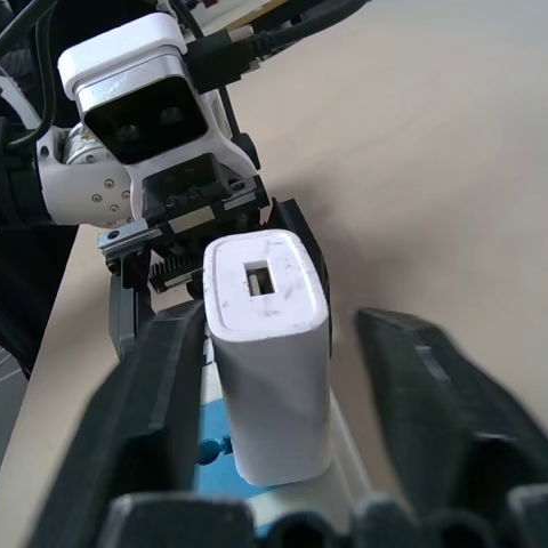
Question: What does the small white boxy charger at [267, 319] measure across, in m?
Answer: 0.02 meters

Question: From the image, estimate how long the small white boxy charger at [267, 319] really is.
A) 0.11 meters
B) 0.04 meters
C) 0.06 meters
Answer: C) 0.06 meters

